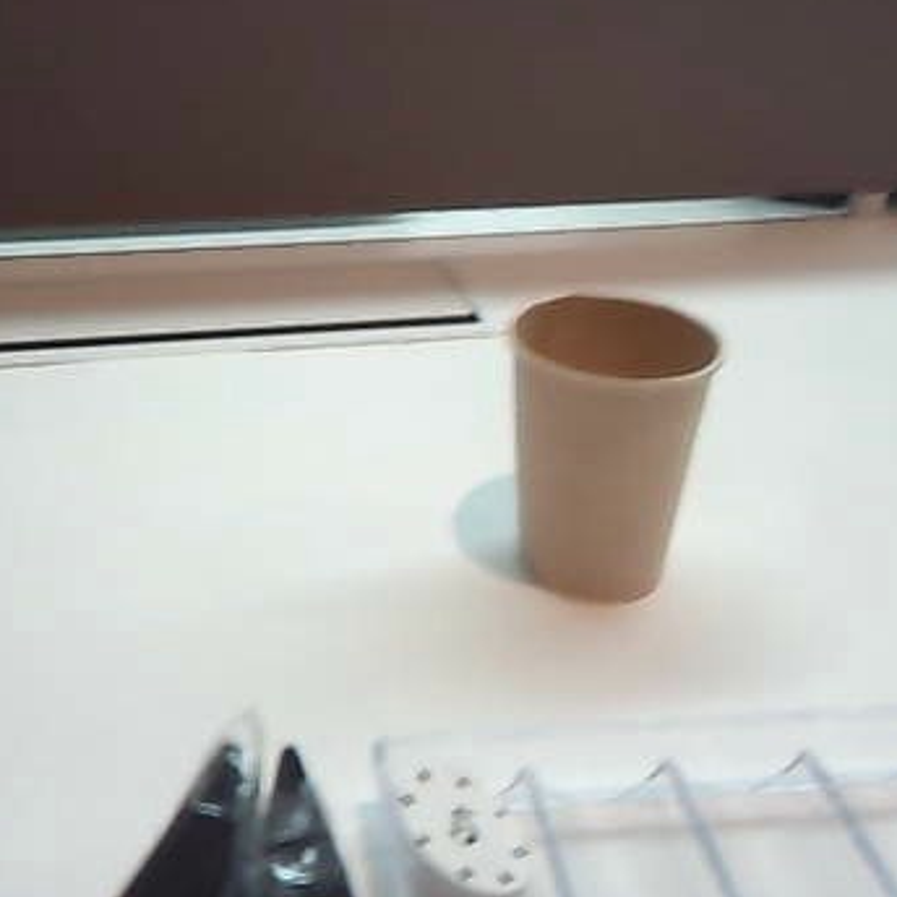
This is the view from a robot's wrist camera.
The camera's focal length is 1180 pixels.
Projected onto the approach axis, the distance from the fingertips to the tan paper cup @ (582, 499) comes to 25.3 cm.
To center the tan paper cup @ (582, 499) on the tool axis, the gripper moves 7.8 cm right and 16.5 cm down.
